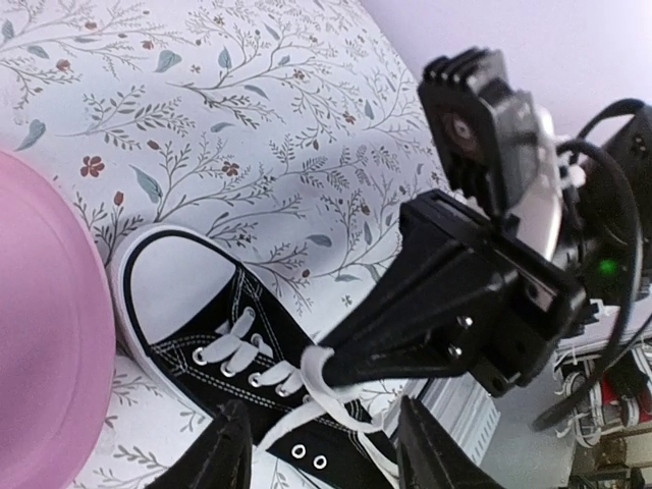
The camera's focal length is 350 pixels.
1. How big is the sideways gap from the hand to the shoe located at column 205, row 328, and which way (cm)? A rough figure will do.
6 cm left
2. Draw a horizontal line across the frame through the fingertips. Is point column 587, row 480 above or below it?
Below
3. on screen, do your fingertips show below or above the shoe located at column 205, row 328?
Below
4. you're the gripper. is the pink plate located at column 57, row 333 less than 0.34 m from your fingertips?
Yes
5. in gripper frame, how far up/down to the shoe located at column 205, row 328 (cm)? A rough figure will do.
3 cm down
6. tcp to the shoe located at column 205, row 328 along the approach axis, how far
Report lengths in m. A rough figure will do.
0.07 m
